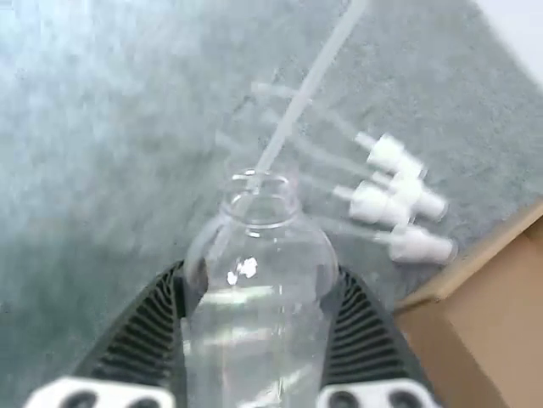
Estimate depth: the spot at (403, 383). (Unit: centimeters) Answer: 7.9 cm
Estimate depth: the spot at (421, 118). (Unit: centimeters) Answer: 31.4 cm
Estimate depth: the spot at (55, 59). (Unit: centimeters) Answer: 25.3 cm
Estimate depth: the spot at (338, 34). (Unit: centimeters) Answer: 33.8 cm
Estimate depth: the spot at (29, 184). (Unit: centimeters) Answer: 21.6 cm
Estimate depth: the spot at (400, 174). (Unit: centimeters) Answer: 28.1 cm
